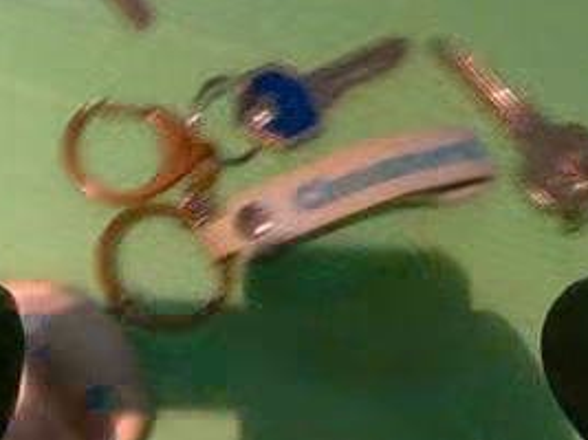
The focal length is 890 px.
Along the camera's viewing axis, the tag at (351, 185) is 17 cm out.
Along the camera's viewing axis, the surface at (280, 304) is 17 cm out.
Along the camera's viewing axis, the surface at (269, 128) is 18 cm out.
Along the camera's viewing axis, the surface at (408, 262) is 18 cm out.
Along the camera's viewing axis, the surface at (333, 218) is 17 cm out.
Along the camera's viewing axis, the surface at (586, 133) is 20 cm out.
